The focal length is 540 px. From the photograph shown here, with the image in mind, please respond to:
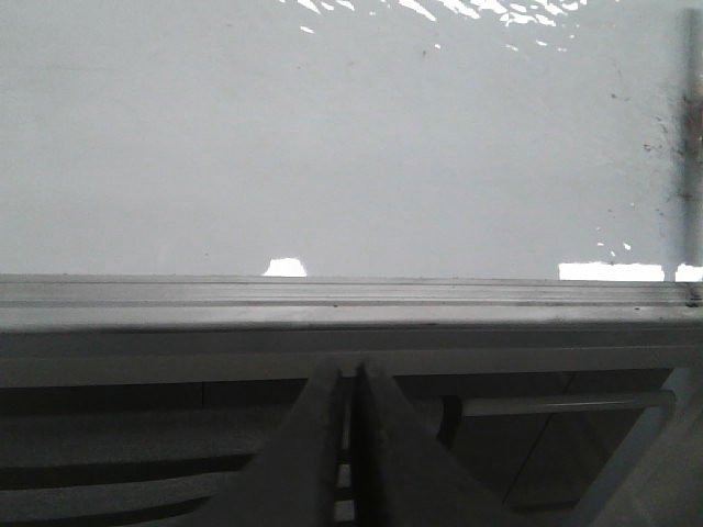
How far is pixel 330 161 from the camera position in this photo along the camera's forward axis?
0.216 metres

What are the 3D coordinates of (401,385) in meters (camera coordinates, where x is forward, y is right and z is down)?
(0.244, 0.022, 0.065)

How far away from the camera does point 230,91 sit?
209 mm

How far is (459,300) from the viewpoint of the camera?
22.2 centimetres

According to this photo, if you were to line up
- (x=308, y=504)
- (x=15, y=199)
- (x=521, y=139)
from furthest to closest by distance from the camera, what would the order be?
(x=521, y=139) > (x=15, y=199) > (x=308, y=504)

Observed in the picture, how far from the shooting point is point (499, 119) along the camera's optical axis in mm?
232

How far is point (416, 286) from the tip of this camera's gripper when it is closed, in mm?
109

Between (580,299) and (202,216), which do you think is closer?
(202,216)

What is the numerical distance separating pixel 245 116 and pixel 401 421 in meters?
0.154

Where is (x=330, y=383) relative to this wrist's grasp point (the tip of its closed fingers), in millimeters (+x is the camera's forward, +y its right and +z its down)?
(-19, -4, -8)

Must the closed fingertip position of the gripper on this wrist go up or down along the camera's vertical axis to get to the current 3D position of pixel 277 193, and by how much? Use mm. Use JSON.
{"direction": "up", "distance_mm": 52}

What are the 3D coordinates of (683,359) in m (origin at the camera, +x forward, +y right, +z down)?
(0.262, 0.159, 0.056)

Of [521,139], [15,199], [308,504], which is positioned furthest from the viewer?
[521,139]

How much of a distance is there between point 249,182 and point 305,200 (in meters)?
0.023

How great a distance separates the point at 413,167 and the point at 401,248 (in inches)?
1.34

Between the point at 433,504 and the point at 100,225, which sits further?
the point at 100,225

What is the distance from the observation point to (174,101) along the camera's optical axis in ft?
0.671

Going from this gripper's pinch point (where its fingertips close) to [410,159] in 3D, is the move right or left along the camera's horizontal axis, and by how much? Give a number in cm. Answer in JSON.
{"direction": "right", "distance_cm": 2.4}

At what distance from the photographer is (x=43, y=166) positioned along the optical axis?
0.195 meters

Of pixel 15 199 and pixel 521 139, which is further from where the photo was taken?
pixel 521 139

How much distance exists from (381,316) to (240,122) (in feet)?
0.306

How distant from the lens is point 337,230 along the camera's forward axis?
0.709 ft

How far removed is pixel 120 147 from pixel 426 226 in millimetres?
122

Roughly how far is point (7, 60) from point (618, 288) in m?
0.258

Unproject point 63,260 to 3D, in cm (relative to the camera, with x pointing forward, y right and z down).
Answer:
(19.5, -10.3, 0.7)

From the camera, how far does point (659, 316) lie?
24.0 cm

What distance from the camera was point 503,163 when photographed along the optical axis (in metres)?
0.232
